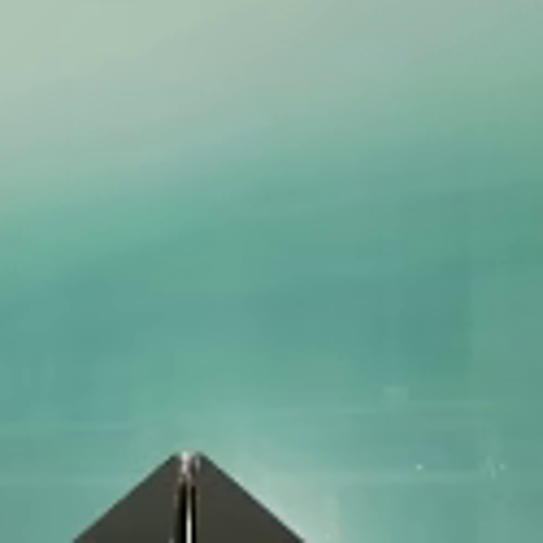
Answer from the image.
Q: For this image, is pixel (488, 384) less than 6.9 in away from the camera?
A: No.
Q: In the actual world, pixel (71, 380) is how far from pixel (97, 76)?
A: 6.8 in.
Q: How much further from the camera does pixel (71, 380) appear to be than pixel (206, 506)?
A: 13.8 in.
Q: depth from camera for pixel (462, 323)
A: 17.1 in.
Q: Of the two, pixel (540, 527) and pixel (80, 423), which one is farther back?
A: Pixel (80, 423).
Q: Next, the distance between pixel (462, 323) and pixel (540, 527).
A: 3.5 in.
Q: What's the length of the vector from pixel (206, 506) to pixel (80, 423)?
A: 14.0 in.
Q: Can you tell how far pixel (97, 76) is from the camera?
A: 21.7 in.
